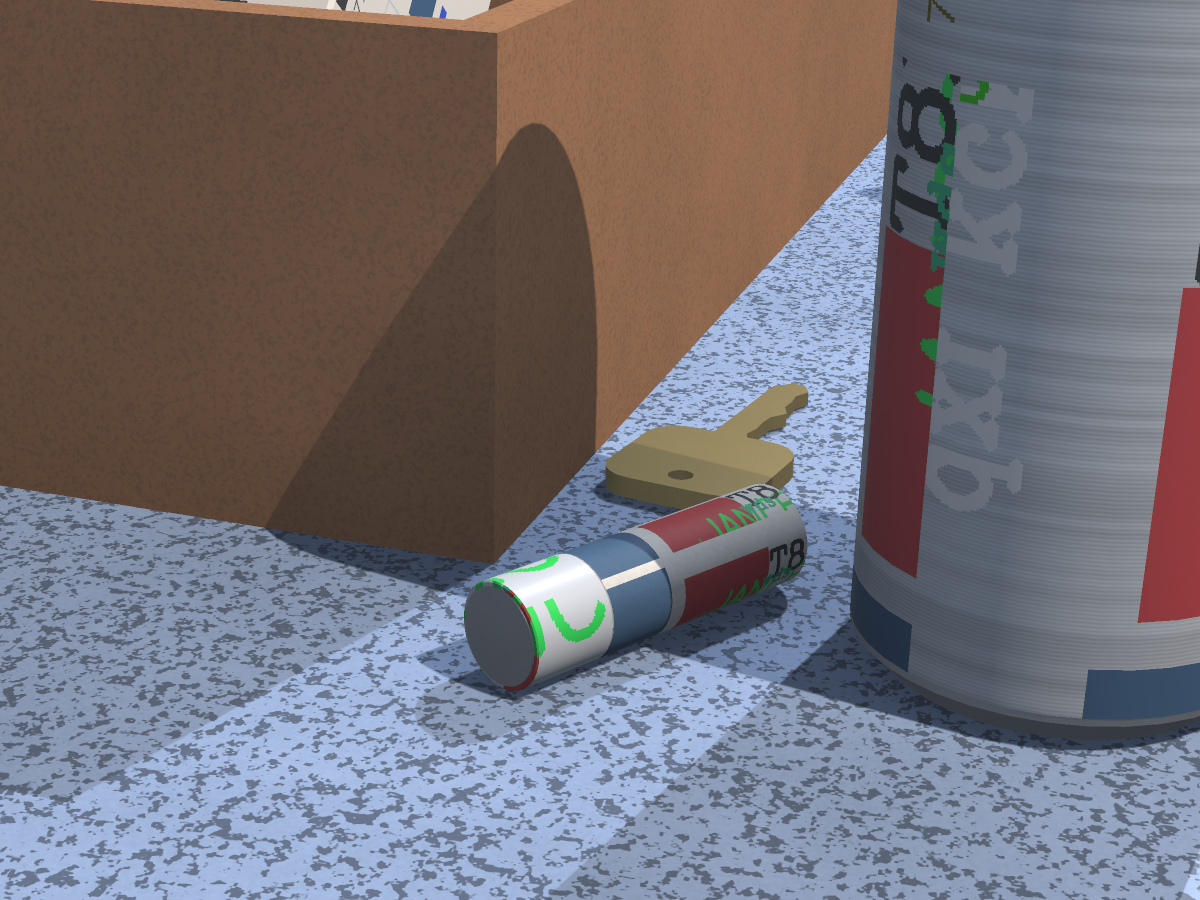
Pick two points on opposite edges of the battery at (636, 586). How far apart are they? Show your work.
Real size ≈ 1.4 cm
Edge pixels: (616, 534), (656, 634)
Apparent size = √((656 − 616)² + (634 − 534)²) = 108 px
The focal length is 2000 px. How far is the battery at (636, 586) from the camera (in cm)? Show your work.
Distance = focal length × real size / apparent size = 2000 × 1.4 / 108 = 25.9 cm
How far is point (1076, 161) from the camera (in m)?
0.213
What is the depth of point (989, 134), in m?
0.218
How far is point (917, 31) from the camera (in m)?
0.225
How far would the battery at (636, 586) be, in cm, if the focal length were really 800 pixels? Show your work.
Distance = focal length × real size / apparent size = 800 × 1.4 / 108 = 10.4 cm
